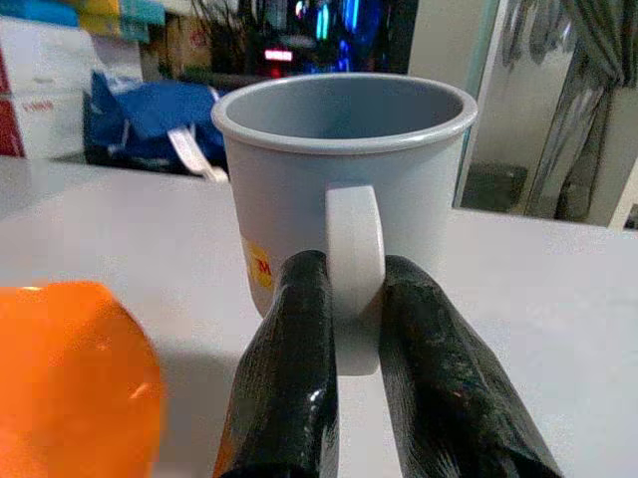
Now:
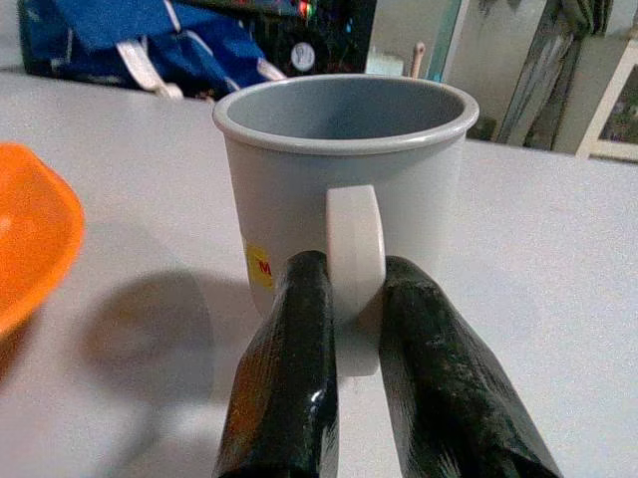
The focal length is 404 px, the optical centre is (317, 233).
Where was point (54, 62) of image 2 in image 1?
[111, 148]
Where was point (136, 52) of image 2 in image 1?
[185, 138]
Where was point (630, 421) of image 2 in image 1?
out of view
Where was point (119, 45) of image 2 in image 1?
[170, 132]
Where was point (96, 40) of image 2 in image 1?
[149, 128]
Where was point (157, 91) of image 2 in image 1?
[204, 175]
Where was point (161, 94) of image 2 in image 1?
[209, 178]
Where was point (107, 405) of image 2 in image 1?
out of view
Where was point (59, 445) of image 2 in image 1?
out of view
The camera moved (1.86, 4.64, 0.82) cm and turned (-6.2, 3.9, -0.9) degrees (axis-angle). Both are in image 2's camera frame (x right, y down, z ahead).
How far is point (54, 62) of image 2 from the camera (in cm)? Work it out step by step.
Same point in image 1: (111, 148)
Lens distortion: small
With the camera's turn undone = (111, 148) rotated by (6.2, -3.9, 0.9) degrees = (70, 93)
Parallax in y = 93 - 62 = 31 px
Pixels from centre = 93 - 233 = -140 px
Depth = (focal length × move down - pixels from centre × move ahead) / parallax = (404 × 4.64 - (-140) × 0.82) / 31 = (1874.56 - (-114.8)) / 31 = 1989.36 / 31 = 64.2 cm
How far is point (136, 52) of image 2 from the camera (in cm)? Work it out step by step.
Same point in image 1: (185, 138)
Lens distortion: small
With the camera's turn undone = (185, 138) rotated by (6.2, -3.9, 0.9) degrees = (151, 85)
Parallax in y = 85 - 52 = 33 px
Pixels from centre = 85 - 233 = -148 px
Depth = (focal length × move down - pixels from centre × move ahead) / parallax = (404 × 4.64 - (-148) × 0.82) / 33 = (1874.56 - (-121.36)) / 33 = 1995.92 / 33 = 60.5 cm
